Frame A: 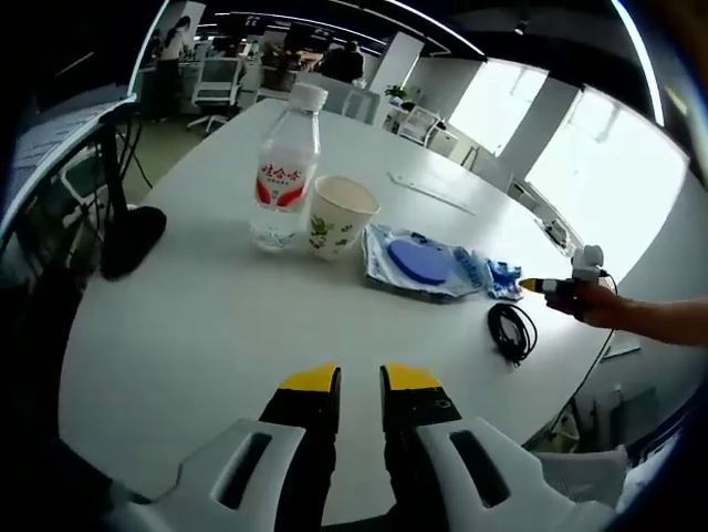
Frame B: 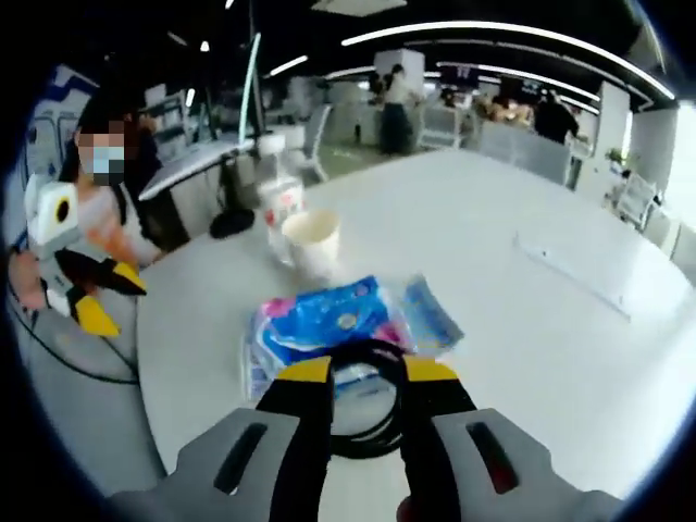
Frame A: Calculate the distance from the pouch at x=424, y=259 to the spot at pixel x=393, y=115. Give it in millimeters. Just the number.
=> 3579
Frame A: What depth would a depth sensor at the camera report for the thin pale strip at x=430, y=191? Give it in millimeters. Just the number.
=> 596
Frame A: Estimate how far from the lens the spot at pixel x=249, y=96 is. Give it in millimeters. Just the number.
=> 2362
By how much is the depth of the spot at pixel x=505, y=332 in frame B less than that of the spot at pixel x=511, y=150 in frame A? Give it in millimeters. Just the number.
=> 2332
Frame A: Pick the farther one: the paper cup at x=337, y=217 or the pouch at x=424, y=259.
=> pouch
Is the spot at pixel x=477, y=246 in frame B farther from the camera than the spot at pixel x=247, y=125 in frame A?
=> no
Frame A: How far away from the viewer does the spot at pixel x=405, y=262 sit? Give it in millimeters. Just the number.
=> 309
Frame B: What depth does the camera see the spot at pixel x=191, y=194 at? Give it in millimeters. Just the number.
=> 1286
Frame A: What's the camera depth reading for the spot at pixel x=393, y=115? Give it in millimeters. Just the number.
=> 3066
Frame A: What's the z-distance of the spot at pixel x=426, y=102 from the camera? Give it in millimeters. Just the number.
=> 4492
